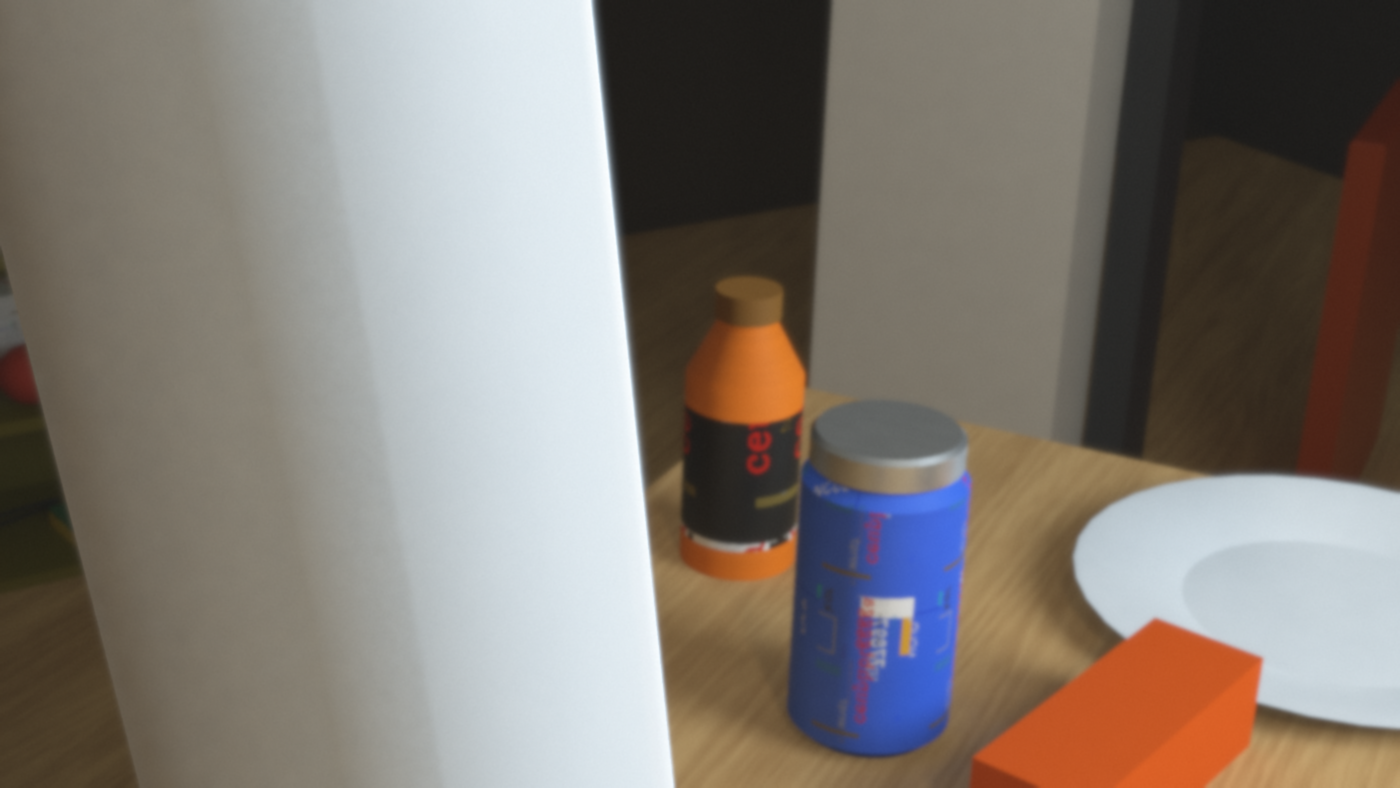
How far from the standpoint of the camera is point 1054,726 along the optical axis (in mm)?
767

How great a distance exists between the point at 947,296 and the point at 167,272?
2377 millimetres

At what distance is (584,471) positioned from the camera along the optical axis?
0.269 meters

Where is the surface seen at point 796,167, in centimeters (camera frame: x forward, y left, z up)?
(424.8, -19.8, 46.4)

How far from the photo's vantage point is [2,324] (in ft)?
8.795

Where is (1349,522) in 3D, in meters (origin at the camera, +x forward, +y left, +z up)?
(1.005, -0.315, -0.062)

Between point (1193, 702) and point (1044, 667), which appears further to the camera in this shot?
point (1044, 667)

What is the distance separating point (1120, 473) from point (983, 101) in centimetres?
146.0

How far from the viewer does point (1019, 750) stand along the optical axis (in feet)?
2.465

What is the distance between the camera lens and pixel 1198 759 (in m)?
0.792

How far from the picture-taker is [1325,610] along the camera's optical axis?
93.4 centimetres

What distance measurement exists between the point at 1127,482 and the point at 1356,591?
14.4 centimetres

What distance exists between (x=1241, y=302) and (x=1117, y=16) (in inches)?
59.41

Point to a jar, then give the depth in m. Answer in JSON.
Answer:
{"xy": [878, 577], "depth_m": 0.779}

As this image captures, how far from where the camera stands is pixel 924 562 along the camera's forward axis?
0.779 meters

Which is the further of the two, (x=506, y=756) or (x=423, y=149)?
(x=506, y=756)

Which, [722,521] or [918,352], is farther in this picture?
[918,352]

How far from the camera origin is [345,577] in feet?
0.832
